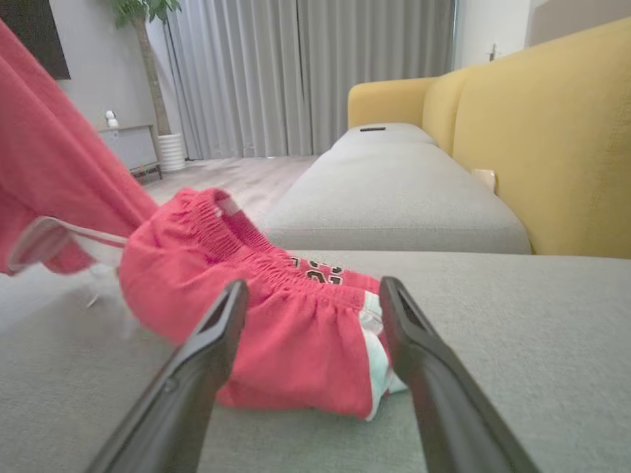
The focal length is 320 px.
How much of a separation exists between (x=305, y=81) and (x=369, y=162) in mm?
2983

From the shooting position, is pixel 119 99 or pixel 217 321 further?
pixel 119 99

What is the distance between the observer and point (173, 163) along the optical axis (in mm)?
3403

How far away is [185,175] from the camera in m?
3.225

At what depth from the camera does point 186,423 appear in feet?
0.201

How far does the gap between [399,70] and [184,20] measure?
7.853 ft

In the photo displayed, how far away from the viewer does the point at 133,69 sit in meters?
3.229

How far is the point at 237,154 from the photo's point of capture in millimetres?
4086

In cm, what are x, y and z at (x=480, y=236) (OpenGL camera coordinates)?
(31.0, 0.0, -61.6)

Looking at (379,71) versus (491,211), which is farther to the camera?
(379,71)

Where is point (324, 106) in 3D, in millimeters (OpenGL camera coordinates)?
(97, 1439, -3725)

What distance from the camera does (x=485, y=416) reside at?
58 mm

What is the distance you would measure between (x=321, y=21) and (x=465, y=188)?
10.991ft

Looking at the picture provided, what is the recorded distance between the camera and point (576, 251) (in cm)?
55.1

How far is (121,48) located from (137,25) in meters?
0.254

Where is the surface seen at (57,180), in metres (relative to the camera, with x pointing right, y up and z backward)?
(-0.209, 0.045, -0.257)

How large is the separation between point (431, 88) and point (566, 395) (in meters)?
2.602

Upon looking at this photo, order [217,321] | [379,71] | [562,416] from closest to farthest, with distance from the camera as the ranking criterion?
[217,321], [562,416], [379,71]

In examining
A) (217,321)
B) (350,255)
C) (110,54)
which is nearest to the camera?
(217,321)

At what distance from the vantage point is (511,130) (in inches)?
32.77

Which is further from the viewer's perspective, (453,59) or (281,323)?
(453,59)

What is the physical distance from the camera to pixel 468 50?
8.552ft

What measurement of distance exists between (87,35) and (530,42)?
3.203 metres
